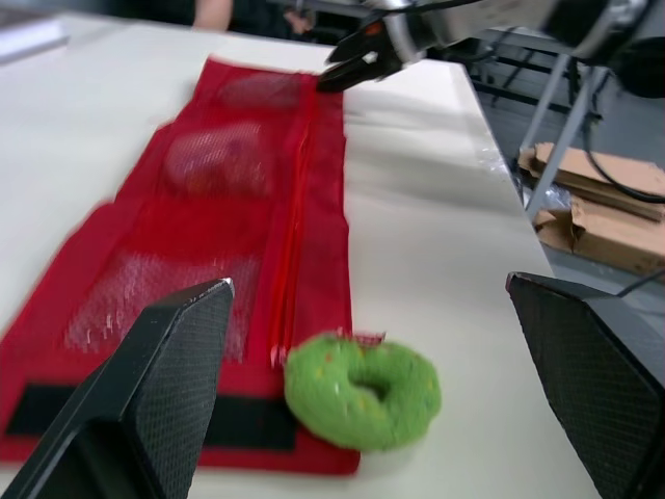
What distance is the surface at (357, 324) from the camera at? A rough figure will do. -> roughly 0.24 meters
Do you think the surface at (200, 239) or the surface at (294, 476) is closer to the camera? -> the surface at (294, 476)
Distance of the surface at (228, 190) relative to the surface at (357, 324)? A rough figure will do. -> roughly 0.14 meters
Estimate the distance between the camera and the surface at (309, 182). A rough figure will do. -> roughly 0.33 meters
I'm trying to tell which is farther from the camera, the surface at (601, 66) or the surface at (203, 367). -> the surface at (601, 66)
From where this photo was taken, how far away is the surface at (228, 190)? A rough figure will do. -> roughly 0.30 meters
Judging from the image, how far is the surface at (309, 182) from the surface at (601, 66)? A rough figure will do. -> roughly 0.28 meters
